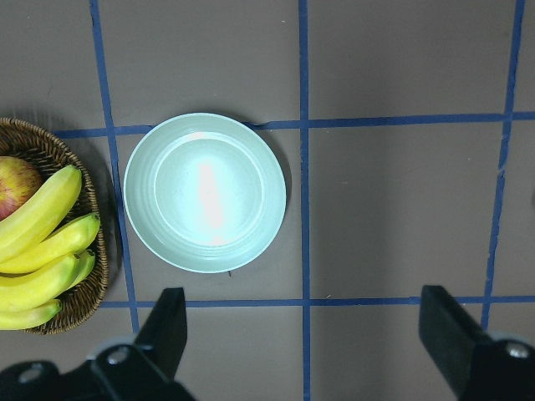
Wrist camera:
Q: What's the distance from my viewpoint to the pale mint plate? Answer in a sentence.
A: I'd estimate 485 millimeters.
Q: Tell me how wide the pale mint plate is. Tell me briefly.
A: Best guess: 195 millimeters.
